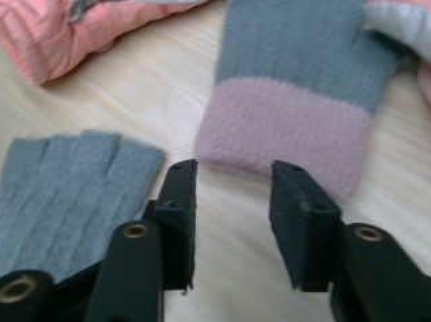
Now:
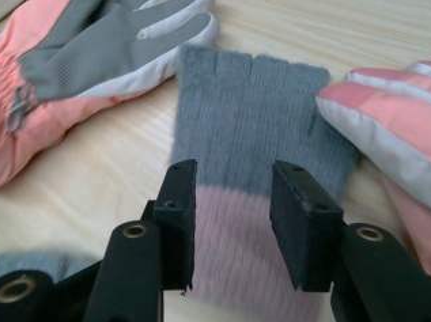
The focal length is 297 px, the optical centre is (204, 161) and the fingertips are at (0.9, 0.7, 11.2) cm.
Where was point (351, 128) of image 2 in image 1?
[399, 22]
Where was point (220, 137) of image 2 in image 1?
[269, 41]
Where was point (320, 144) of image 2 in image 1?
[362, 53]
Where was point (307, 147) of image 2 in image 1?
[350, 54]
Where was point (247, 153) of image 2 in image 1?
[295, 54]
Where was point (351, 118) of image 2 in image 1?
[401, 11]
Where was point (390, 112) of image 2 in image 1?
out of view
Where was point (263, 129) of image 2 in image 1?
[308, 37]
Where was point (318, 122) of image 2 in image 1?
[361, 34]
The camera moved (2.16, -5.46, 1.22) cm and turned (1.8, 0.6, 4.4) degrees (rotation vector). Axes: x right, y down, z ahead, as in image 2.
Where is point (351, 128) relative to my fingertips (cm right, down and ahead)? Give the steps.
Match in image 1: (399, 22)
Lens distortion: small
Without the rotation = (399, 22) rotated by (-1.8, -0.6, -4.4) degrees = (381, 20)
Shift in y = 20 - 128 = -108 px
Pixels from centre = 20 - 161 = -141 px
Depth = (focal length × move down - pixels from centre × move ahead) / shift = (297 × (-5.46) - (-141) × 1.22) / (-108) = (-1621.62 - (-172.02)) / (-108) = -1449.6 / (-108) = 13.4 cm
Right of the camera = (x - centre x) × depth / focal length = (351 - 204) × 13.4 / 297 = 6.6 cm
Down from the camera = (y - centre y) × depth / focal length = (128 - 161) × 13.4 / 297 = -1.5 cm
Offset = (right, down, depth) - fingertips = (6.6, -1.5, 13.4) - (0.9, 0.7, 11.2) = (5.7, -2.2, 2.2) cm
If I closed now, would that point be between the fingertips? no
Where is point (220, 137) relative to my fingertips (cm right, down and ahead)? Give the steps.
Match in image 1: (269, 41)
Lens distortion: small
Without the rotation = (269, 41) rotated by (-1.8, -0.6, -4.4) degrees = (256, 48)
Shift in y = 48 - 137 = -89 px
Pixels from centre = 48 - 161 = -113 px
Depth = (focal length × move down - pixels from centre × move ahead) / shift = (297 × (-5.46) - (-113) × 1.22) / (-89) = (-1621.62 - (-137.86)) / (-89) = -1483.76 / (-89) = 16.7 cm
Right of the camera = (x - centre x) × depth / focal length = (220 - 204) × 16.7 / 297 = 0.9 cm
Down from the camera = (y - centre y) × depth / focal length = (137 - 161) × 16.7 / 297 = -1.3 cm
Offset = (right, down, depth) - fingertips = (0.9, -1.3, 16.7) - (0.9, 0.7, 11.2) = (0.0, -2.0, 5.5) cm
If I closed now, would that point be between the fingertips? no
